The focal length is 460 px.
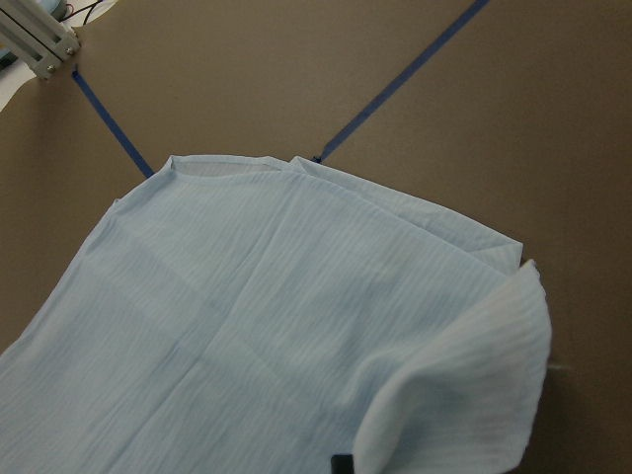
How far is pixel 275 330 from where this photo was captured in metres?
0.359

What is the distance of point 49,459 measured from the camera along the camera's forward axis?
0.380 meters

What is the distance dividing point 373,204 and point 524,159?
0.117 m

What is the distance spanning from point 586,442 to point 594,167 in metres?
0.183

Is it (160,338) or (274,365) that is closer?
(274,365)

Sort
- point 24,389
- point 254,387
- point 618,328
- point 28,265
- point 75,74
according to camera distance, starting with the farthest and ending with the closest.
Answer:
point 75,74 > point 28,265 > point 24,389 > point 254,387 > point 618,328

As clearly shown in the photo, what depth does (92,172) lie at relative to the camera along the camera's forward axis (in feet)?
1.631

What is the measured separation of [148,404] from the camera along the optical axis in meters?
0.369

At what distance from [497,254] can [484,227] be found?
0.072ft

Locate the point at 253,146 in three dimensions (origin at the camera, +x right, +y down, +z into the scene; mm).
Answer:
(-61, -85, 436)

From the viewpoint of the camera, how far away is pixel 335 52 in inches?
17.41

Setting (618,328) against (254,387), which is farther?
(254,387)

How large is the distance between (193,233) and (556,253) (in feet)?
0.968

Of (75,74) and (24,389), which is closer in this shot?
(24,389)

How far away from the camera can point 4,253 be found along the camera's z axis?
0.499 metres

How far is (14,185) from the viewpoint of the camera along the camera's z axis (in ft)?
1.754

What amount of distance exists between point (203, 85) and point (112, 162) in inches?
5.09

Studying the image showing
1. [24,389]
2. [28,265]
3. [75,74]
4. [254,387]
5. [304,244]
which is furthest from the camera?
[75,74]

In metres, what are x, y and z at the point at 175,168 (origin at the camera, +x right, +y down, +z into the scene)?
(-0.141, -0.067, 0.455)

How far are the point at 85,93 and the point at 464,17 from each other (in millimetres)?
436

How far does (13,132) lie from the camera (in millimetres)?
572

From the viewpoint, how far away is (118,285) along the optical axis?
0.423 meters

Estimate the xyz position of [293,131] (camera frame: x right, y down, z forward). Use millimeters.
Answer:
(-22, -97, 425)
